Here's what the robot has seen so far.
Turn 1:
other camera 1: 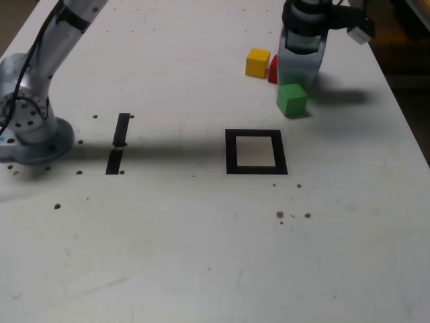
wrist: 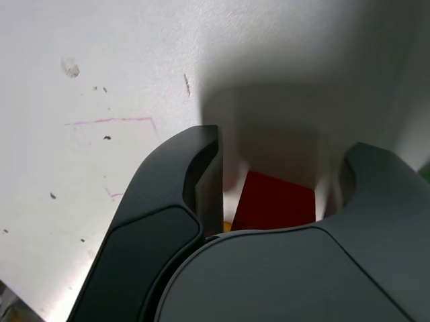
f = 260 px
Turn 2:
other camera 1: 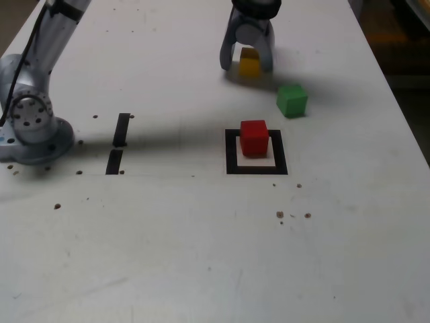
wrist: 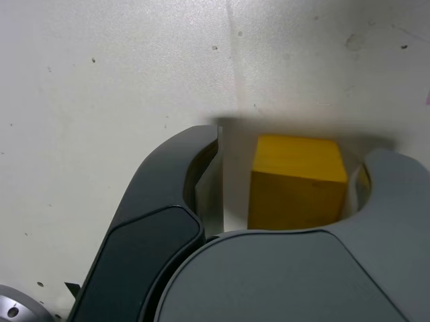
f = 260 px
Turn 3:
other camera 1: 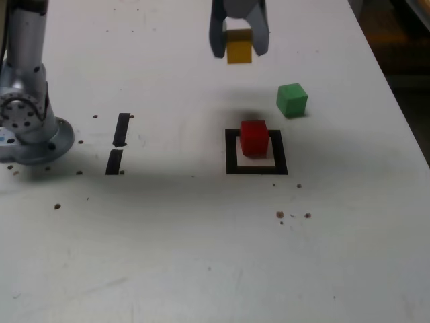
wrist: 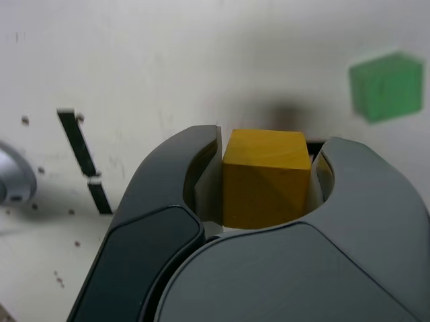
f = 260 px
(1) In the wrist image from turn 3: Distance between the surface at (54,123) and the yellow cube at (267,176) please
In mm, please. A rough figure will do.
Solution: 263
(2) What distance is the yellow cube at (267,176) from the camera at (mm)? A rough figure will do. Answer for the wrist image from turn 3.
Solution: 108
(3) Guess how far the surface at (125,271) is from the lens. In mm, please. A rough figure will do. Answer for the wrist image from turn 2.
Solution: 62
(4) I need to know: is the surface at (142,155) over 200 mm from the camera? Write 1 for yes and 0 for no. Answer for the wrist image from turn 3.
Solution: 1
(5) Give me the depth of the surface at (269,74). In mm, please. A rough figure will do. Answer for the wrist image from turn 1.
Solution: 116
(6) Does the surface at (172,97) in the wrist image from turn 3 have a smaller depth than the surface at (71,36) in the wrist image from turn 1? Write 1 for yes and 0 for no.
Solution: 0
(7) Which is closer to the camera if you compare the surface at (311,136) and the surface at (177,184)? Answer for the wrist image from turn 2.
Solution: surface at (177,184)
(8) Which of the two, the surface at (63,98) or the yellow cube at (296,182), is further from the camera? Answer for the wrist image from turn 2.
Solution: surface at (63,98)
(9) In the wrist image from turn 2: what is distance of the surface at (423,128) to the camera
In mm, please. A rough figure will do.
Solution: 118
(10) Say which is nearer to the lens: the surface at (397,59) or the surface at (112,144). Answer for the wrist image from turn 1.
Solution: surface at (397,59)
